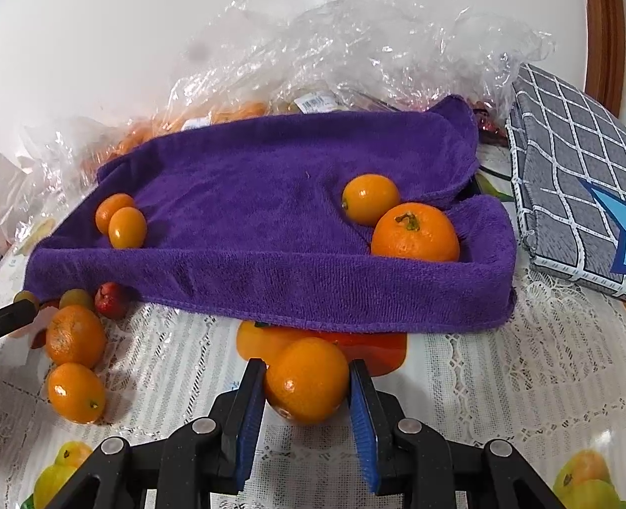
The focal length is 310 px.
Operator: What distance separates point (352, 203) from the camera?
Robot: 17.9 cm.
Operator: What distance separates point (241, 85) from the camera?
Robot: 36.1 cm.
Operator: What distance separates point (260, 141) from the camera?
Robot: 30.3 cm.
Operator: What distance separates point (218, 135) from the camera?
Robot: 30.8 cm.
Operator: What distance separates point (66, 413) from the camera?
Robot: 10.0 cm.
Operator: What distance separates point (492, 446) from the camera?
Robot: 6.0 cm.
